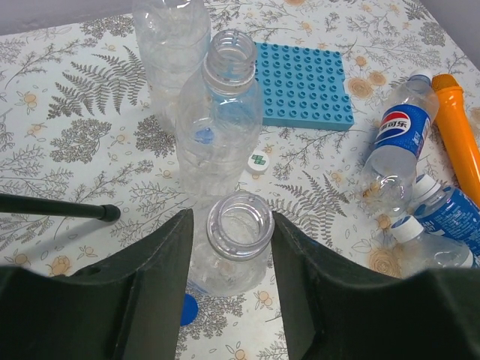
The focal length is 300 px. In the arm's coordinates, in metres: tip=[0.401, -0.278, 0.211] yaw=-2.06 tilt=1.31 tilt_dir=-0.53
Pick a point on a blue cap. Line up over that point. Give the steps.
Blue cap: at (190, 307)
Where the gripper would land: (231, 218)
Offset right in the image ~ -0.009 m
Offset up in the image ~ -0.038 m
Image right, in the arm's axes = (cos(yaw), sin(yaw)) = (cos(-2.06), sin(-2.06)) = (-0.470, -0.883)
Image up, in the arm's axes = (-sin(yaw), cos(yaw)) = (0.883, -0.470)
Move = offset right * image right + offset up * image up = -0.009 * (-0.470, -0.883) + (-0.038) * (0.883, -0.470) = (-0.029, 0.026) m
New position = tip + move = (0.401, -0.278) + (-0.029, 0.026) = (0.372, -0.252) m
Length of the move = sqrt((-0.029)**2 + 0.026**2) = 0.039 m
Lined up before the move (within 0.02 m)? 0.039 >= 0.02, so no
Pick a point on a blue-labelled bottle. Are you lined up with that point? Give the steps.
Blue-labelled bottle: at (445, 211)
Where the gripper would land: (231, 218)
Offset right in the image ~ 0.265 m
Offset up in the image ~ 0.063 m
Image right, in the arm's axes = (cos(yaw), sin(yaw)) = (cos(-2.06), sin(-2.06)) = (-0.470, -0.883)
Image up, in the arm's axes = (-sin(yaw), cos(yaw)) = (0.883, -0.470)
Move = offset right * image right + offset up * image up = 0.265 * (-0.470, -0.883) + 0.063 * (0.883, -0.470) = (-0.069, -0.264) m
New position = tip + move = (0.401, -0.278) + (-0.069, -0.264) = (0.332, -0.542) m
Length of the move = sqrt((-0.069)**2 + (-0.264)**2) = 0.273 m
Lined up (within 0.02 m)? 0.273 >= 0.02, so no
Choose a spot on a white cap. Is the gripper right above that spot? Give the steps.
White cap: at (407, 228)
Where the gripper would land: (231, 218)
Offset right in the image ~ 0.220 m
Offset up in the image ~ 0.045 m (measured parallel to the ground, though from here the point appears below the landing spot)
Image right, in the arm's axes = (cos(yaw), sin(yaw)) = (cos(-2.06), sin(-2.06)) = (-0.470, -0.883)
Image up, in the arm's axes = (-sin(yaw), cos(yaw)) = (0.883, -0.470)
Move = offset right * image right + offset up * image up = 0.220 * (-0.470, -0.883) + 0.045 * (0.883, -0.470) = (-0.064, -0.215) m
New position = tip + move = (0.401, -0.278) + (-0.064, -0.215) = (0.337, -0.493) m
Length of the move = sqrt((-0.064)**2 + (-0.215)**2) = 0.224 m
Lined up (within 0.02 m)? 0.224 >= 0.02, so no
